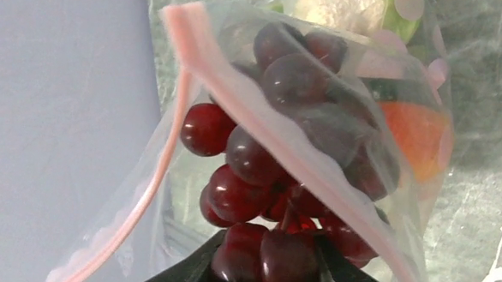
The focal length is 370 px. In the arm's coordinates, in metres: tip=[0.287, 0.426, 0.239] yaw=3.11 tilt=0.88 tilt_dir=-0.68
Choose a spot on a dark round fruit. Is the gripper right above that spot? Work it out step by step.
Dark round fruit: at (253, 163)
Going straight down, the gripper lands at: (471, 138)
Error right in the picture ≈ 0.005 m (measured in the arm's xy plane; from this camera angle, the point appears left of the landing spot)
Error up in the picture ≈ 0.035 m (measured in the arm's xy plane; from this camera angle, the point appears below the landing spot)
Picture right, in the arm's axes = (cos(yaw), sin(yaw)) = (cos(3.11), sin(3.11)) = (-1.000, 0.032)
Picture up, in the arm's axes = (-sin(yaw), cos(yaw)) = (-0.032, -1.000)
Move = error right × picture right + error up × picture up = 0.005 × (-1.000, 0.032) + 0.035 × (-0.032, -1.000) = (-0.006, -0.035) m
Goal = tip + move = (0.287, 0.426) + (-0.006, -0.035) = (0.281, 0.391) m
Distance to move = √((-0.006)² + (-0.035)²) = 0.036 m
Lined up (within 0.02 m)? 0.036 ≥ 0.02, so no
